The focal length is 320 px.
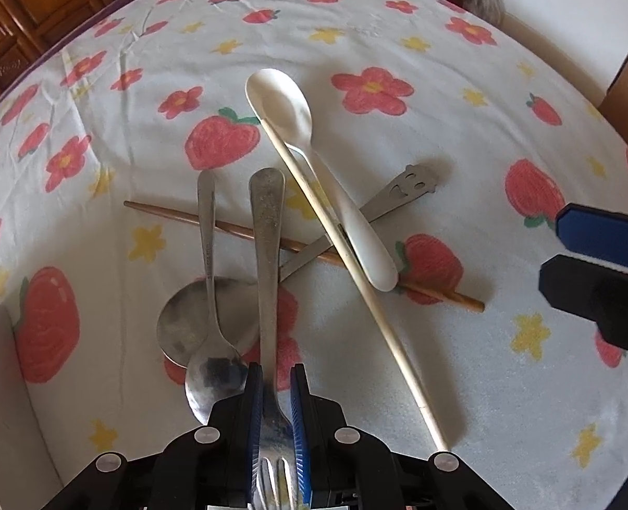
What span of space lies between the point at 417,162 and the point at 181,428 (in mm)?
186

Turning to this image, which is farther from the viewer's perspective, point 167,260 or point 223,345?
point 167,260

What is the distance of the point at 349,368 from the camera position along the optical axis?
13.3 centimetres

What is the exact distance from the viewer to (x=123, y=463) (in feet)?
0.180

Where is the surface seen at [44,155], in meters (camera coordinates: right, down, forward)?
(-0.243, -0.104, 0.208)

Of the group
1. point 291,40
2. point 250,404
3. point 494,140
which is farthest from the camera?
point 291,40

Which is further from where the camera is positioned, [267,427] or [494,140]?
[494,140]

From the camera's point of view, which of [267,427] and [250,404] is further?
[267,427]

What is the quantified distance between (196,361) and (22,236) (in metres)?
0.200

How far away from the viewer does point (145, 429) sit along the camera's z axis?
0.125 meters

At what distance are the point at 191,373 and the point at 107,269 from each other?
3.58 inches

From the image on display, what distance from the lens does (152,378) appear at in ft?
0.441

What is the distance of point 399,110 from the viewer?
18.8 centimetres

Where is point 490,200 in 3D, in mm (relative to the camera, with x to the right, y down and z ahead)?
(100, -33, 161)

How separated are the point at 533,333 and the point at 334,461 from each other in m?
0.127

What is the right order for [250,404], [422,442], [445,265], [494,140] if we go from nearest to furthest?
1. [250,404]
2. [422,442]
3. [445,265]
4. [494,140]

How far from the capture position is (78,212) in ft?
0.579

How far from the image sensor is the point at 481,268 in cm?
14.7

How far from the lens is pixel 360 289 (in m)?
0.145

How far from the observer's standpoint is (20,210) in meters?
0.187

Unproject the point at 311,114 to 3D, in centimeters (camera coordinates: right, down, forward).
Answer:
(0.1, -8.9, 18.9)

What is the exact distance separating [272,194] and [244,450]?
0.405 feet

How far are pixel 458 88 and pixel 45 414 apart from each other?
0.356 metres
